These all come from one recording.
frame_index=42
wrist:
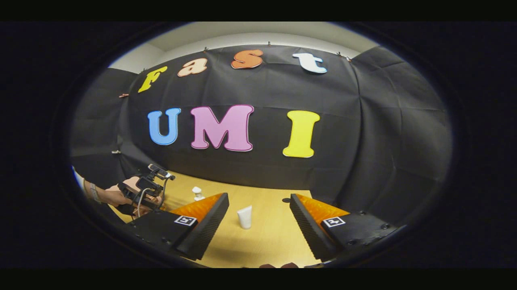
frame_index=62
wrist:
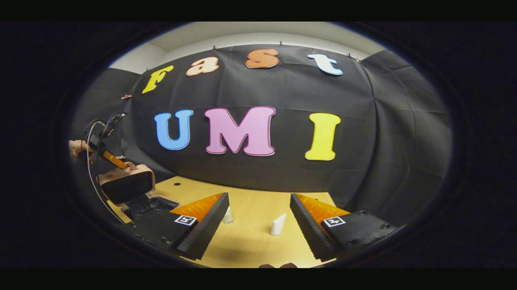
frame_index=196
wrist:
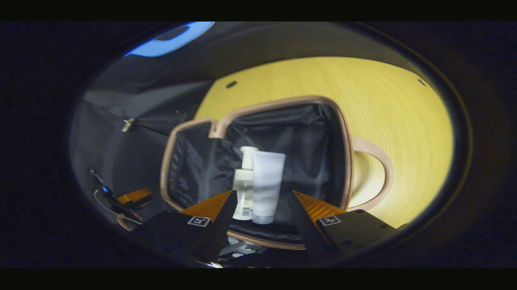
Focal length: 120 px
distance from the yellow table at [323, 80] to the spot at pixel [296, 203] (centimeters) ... 38.3
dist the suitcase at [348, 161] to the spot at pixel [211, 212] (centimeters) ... 18.5
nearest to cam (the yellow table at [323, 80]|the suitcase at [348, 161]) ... suitcase
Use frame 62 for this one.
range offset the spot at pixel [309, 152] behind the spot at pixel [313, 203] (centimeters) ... 46.2
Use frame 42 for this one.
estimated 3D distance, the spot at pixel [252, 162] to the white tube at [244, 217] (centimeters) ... 36.2
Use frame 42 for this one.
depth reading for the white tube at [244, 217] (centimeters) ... 34.3
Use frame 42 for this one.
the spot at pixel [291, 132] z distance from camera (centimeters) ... 57.5
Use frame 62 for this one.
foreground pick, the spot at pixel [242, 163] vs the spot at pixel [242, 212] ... spot at pixel [242, 212]
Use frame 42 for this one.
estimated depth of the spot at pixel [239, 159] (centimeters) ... 65.9
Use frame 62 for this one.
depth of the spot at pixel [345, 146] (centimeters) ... 52.9
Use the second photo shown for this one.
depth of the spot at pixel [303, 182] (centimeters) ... 63.5
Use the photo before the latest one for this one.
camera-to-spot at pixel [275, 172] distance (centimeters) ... 63.5
